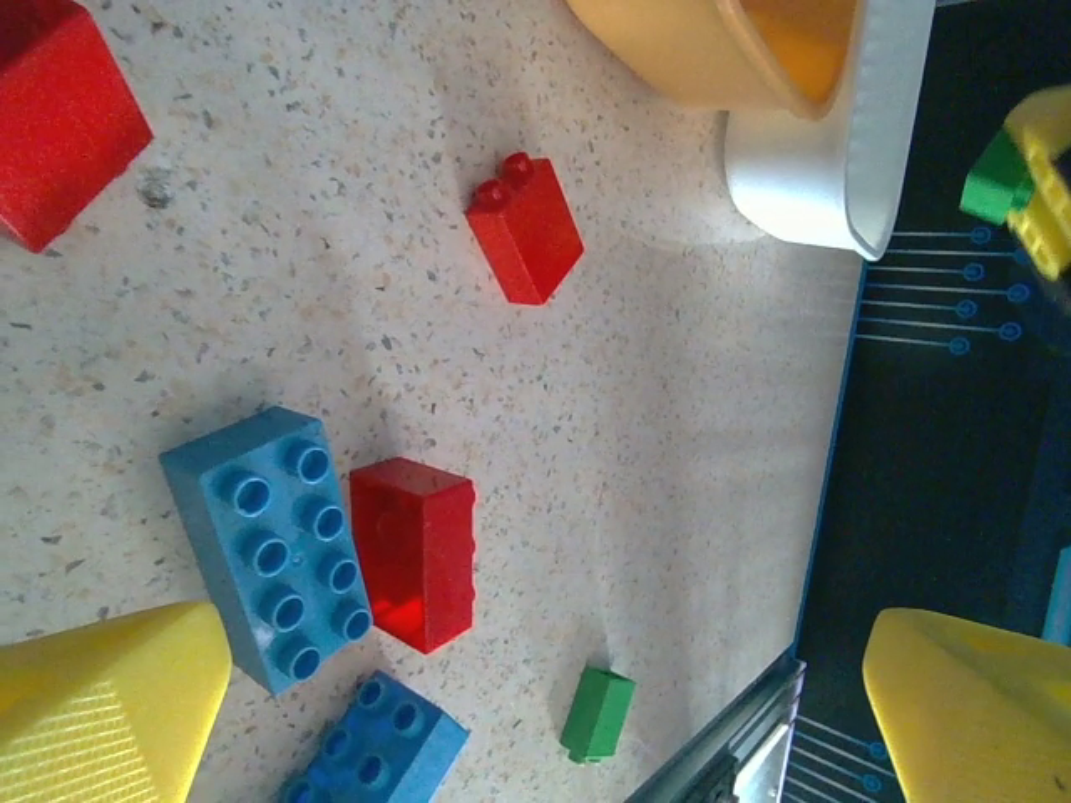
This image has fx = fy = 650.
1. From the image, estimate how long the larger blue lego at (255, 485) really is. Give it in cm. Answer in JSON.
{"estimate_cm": 6.2}
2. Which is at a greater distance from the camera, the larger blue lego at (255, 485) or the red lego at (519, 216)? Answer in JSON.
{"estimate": "red lego"}
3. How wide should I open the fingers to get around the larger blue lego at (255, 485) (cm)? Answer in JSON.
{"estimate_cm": 3.5}
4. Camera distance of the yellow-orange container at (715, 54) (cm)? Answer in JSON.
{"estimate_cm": 22.0}
